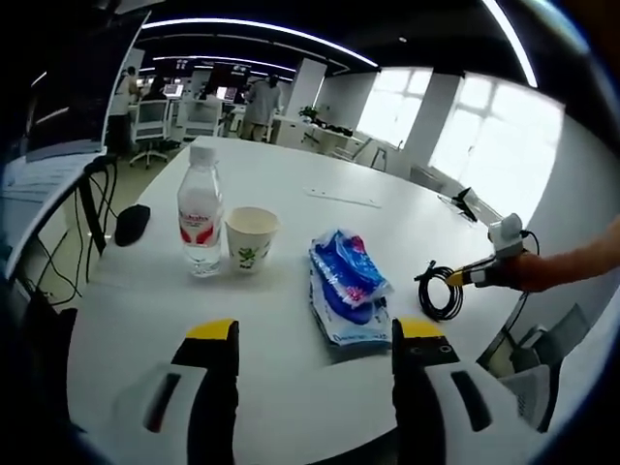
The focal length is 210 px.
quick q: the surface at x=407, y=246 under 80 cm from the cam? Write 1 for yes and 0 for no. 1
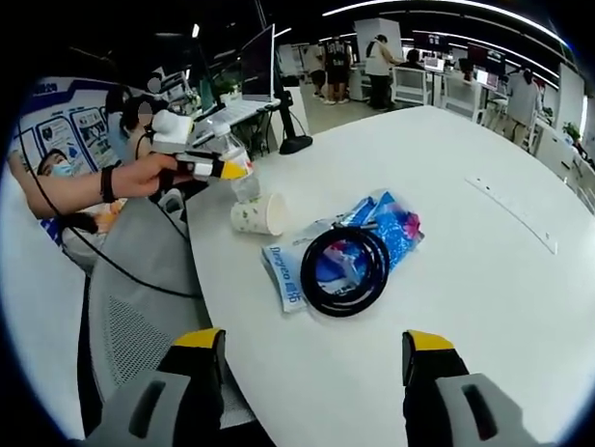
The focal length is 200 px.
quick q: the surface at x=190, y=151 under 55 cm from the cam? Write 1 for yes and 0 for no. 1
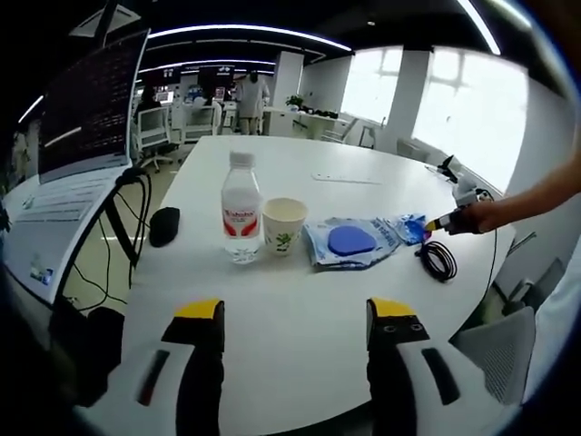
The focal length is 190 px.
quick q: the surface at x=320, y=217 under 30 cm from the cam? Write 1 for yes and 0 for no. 0
